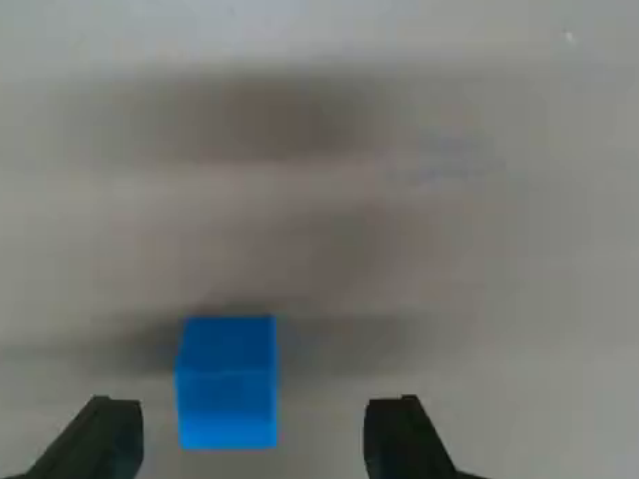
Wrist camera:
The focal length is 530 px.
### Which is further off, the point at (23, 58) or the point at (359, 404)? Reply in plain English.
The point at (359, 404) is the more distant one.

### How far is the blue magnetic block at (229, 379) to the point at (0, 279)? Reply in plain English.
My estimate is 97mm.

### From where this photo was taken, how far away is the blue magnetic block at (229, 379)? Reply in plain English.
The blue magnetic block at (229, 379) sits about 176mm away.

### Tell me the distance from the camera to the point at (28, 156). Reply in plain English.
176mm from the camera.

